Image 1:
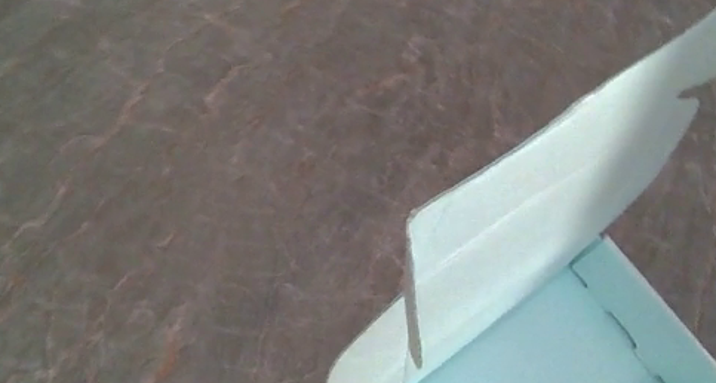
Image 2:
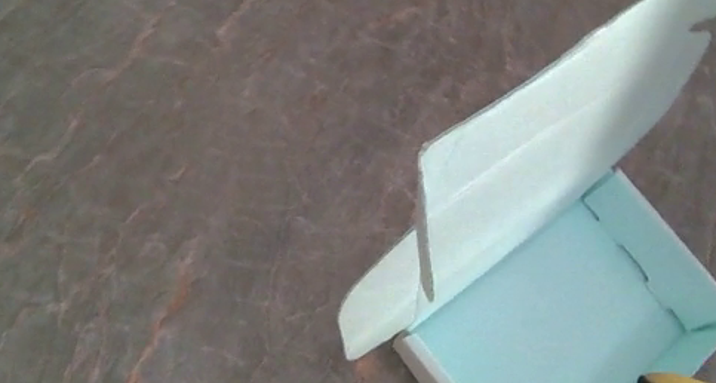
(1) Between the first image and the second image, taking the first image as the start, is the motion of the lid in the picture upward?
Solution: yes
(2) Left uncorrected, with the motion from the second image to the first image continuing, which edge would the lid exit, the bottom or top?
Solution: bottom
